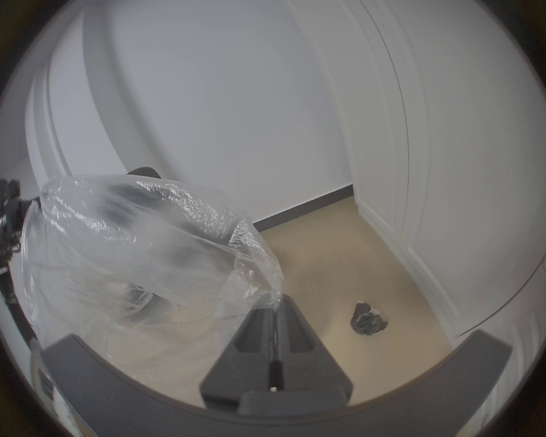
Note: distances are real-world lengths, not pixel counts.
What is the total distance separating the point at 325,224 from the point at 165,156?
112.9 centimetres

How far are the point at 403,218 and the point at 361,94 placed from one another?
1.421ft

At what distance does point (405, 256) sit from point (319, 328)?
431 millimetres

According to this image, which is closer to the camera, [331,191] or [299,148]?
[299,148]

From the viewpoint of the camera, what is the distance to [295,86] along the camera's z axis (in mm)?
625

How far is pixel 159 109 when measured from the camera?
0.62 m

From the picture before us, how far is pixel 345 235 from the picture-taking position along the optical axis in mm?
772

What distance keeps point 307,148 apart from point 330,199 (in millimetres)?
395

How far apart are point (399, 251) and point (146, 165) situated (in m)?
1.39

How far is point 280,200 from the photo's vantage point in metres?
1.00

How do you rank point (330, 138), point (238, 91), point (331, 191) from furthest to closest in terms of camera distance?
point (331, 191), point (330, 138), point (238, 91)

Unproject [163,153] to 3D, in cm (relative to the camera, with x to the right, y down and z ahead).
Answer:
(-71.2, -42.4, 77.0)

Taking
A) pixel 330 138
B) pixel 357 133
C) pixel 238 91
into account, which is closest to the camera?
pixel 357 133

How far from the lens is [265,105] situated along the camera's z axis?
0.68 meters

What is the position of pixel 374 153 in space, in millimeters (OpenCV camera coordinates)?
(368, -238, 439)

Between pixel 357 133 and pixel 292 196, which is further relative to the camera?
pixel 292 196

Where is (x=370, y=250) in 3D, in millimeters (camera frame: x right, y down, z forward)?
(478, 152, 624)

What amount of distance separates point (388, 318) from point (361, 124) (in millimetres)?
705

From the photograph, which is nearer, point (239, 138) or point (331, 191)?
point (239, 138)

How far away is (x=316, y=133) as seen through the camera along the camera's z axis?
770 mm

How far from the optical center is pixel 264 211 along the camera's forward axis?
1045 millimetres

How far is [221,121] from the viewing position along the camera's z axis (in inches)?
28.12

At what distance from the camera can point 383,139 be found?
352mm
